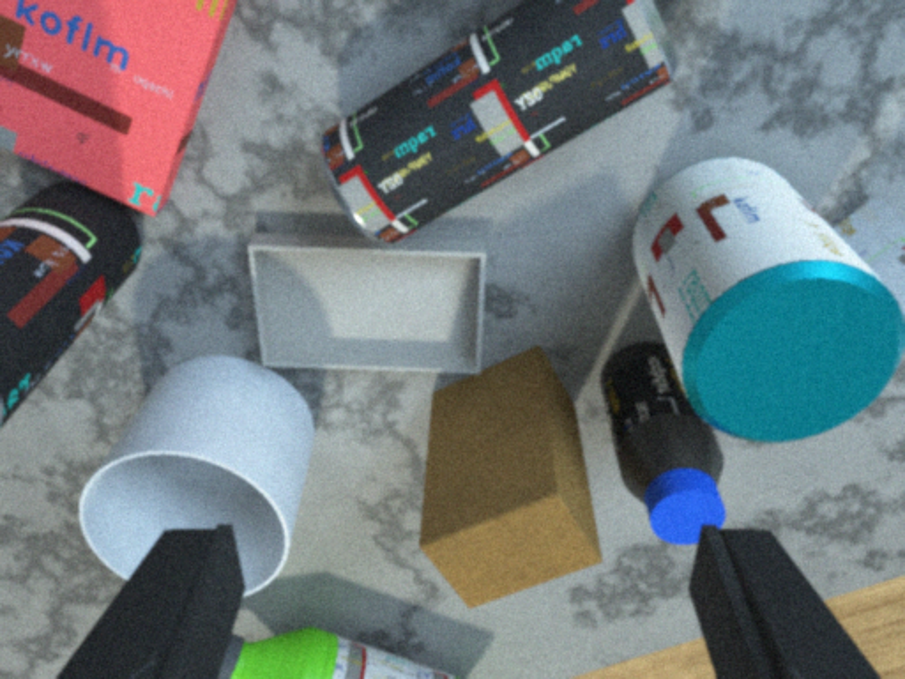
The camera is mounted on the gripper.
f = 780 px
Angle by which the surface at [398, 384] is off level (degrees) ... 0
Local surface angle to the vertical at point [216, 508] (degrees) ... 2
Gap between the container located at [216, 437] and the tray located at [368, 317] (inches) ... 0.4
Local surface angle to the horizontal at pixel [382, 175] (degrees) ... 12
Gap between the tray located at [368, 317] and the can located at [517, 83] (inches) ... 0.5
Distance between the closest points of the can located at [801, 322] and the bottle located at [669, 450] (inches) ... 1.0
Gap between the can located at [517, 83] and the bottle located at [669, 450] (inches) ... 4.6
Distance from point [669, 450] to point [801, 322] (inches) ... 3.5
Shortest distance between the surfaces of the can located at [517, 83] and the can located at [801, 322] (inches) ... 1.8
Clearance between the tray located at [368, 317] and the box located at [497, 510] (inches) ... 0.2
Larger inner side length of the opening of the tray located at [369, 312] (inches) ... 4.1
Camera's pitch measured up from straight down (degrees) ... 32
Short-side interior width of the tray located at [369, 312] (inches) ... 2.4
